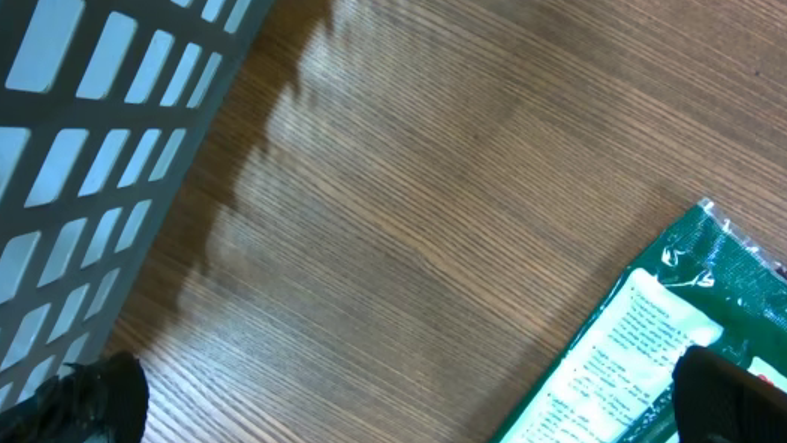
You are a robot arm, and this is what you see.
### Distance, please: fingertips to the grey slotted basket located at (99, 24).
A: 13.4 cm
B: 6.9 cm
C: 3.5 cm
A

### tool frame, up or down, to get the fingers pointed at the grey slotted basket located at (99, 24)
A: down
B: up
B

